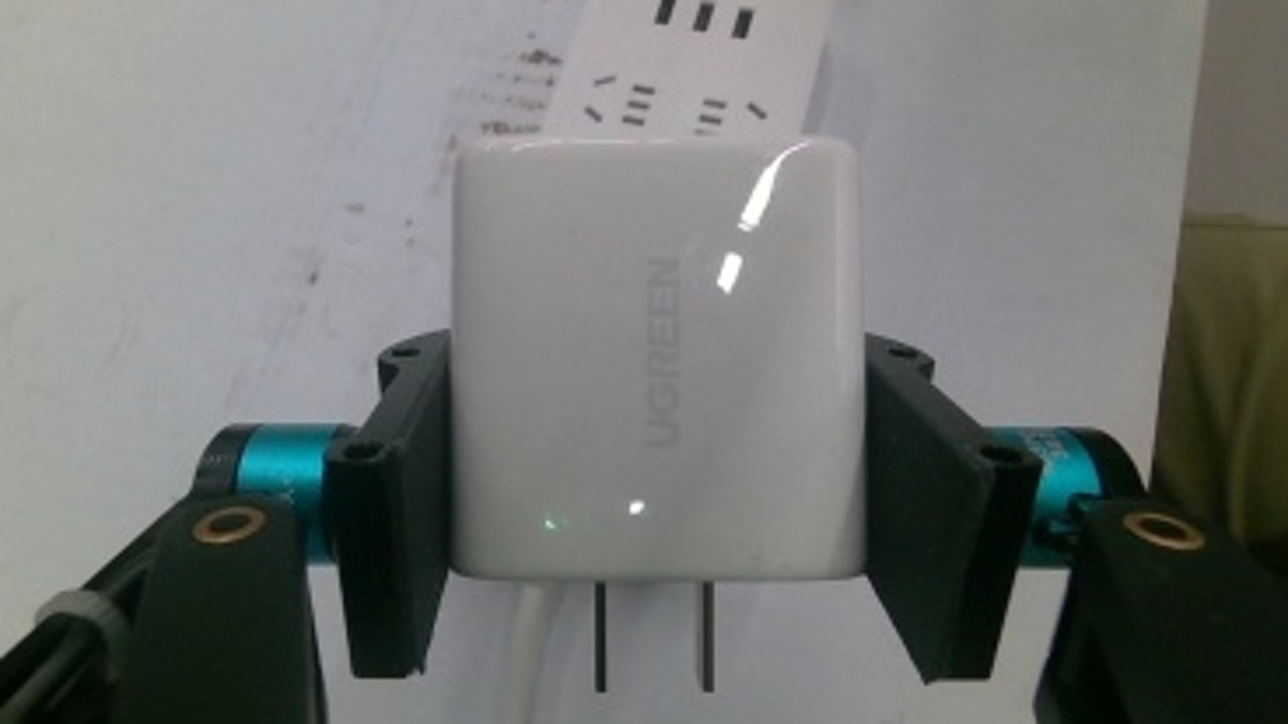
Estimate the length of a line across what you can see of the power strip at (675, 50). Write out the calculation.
Real size ≈ 8.7 cm
Edges: (572, 50), (824, 50)
Size in the image = 824 - 572 = 252 px
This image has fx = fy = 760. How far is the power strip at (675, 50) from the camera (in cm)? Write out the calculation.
Depth = focal length * real size / size in the image = 760 * 8.7 / 252 = 26.2 cm
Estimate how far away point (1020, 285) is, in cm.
25.7
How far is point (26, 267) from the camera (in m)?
0.30
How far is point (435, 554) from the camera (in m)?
0.09
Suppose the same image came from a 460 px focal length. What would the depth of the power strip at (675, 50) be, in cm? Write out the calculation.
Depth = focal length * real size / size in the image = 460 * 8.7 / 252 = 15.9 cm
